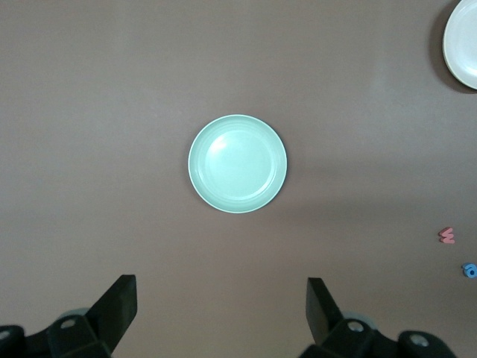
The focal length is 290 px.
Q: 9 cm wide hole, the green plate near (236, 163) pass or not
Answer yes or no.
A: No
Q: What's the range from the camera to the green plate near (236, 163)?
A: 60.3 cm
